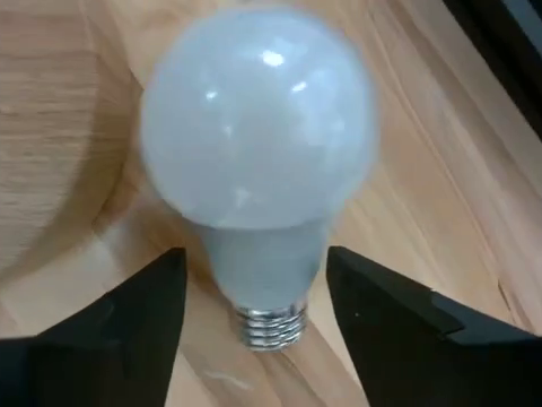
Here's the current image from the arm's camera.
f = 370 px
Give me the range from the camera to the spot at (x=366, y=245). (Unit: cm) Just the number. 14
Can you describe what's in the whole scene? A white light bulb with a silver screw base is on a light wooden surface, its base pointing toward the bottom of the image. Two black gripper fingers come in from the lower left and lower right, on either side of the bulb's lower part. There's a rounded wooden shape at the left edge and something dark in the top right corner.
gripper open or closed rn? Open, with a gap between the fingers.
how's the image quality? A bit blurry and soft, but well lit.
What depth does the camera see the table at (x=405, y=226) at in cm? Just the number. 14
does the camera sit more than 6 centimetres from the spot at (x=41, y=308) Yes.
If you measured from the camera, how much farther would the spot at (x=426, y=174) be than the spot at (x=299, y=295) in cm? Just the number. 2
